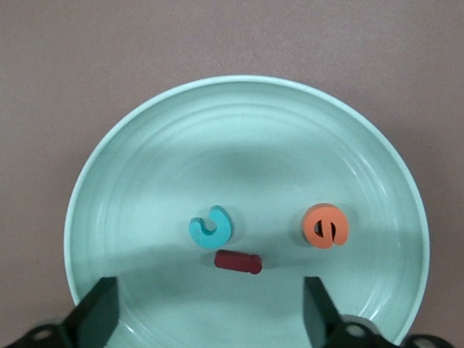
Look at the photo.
gripper move toward the green plate at (x=384, y=173) = right: 91 millimetres, up: 53 millimetres and forward: 18 millimetres
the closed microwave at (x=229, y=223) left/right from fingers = can't see any closed microwave
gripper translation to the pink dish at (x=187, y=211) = pink dish not found
